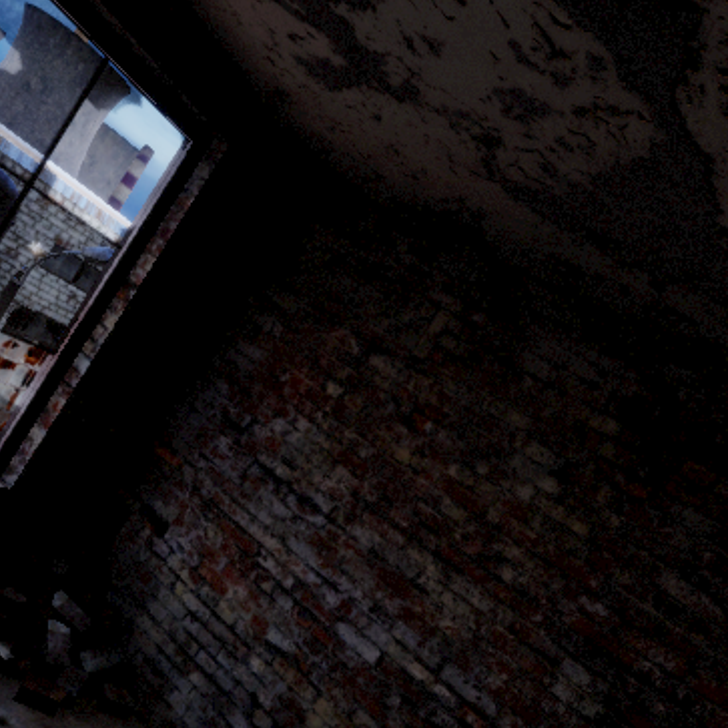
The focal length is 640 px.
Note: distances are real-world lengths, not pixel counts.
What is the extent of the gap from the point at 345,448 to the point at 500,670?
1.40 m

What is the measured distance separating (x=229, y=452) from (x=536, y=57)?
265 cm

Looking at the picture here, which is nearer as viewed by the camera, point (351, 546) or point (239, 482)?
point (351, 546)

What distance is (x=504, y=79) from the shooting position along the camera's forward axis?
2149 millimetres

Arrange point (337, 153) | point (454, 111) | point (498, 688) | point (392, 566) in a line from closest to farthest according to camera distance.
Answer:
point (454, 111), point (498, 688), point (392, 566), point (337, 153)

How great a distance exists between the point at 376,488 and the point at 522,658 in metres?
1.12

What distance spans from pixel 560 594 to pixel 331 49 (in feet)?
8.10

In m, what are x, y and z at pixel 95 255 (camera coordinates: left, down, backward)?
(5.37, -2.05, -13.38)

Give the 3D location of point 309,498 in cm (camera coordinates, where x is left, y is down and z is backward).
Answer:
(30, 76, -350)

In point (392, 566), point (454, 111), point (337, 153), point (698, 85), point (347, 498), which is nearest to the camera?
point (698, 85)

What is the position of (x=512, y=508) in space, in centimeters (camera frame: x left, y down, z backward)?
(-72, 71, -304)

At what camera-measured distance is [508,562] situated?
2.95 meters

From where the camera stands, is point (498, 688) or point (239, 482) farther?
point (239, 482)

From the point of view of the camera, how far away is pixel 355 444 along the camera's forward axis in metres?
3.50

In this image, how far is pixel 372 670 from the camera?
3.02m

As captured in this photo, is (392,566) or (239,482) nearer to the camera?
(392,566)

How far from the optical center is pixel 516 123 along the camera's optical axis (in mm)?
2318

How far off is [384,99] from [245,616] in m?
2.63

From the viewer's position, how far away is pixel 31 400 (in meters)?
3.48

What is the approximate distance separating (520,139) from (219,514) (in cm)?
253

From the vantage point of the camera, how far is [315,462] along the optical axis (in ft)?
11.7

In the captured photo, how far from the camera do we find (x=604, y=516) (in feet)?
9.39

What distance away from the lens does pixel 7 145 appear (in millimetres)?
21412
